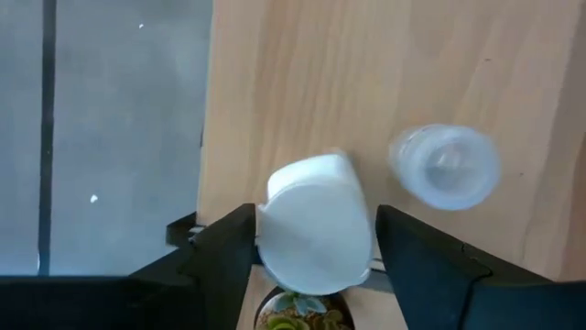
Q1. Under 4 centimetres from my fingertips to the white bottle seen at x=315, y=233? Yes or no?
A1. yes

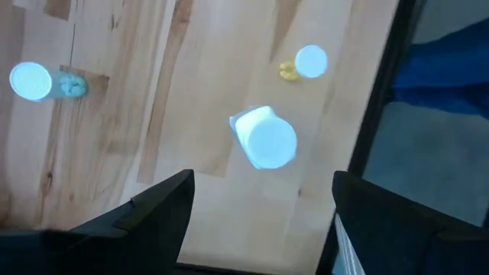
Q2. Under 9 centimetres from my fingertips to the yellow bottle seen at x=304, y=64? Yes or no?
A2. no

